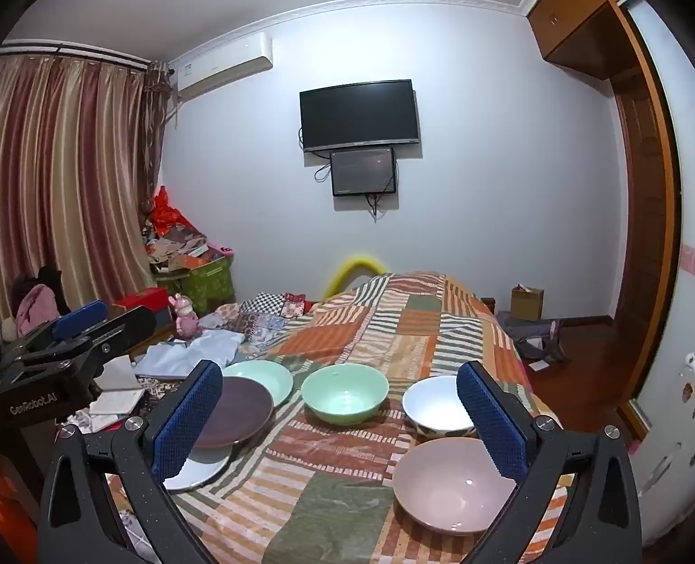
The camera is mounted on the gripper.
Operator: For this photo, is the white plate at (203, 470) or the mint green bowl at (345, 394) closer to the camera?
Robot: The white plate.
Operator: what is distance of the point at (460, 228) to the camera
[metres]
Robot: 1.650 m.
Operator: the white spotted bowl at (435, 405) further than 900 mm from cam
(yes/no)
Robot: No.
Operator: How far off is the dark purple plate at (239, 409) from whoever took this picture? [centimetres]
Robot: 42.5 cm.
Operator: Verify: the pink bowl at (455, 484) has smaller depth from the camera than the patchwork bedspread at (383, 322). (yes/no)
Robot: Yes.
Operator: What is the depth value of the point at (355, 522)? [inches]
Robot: 8.7 in.
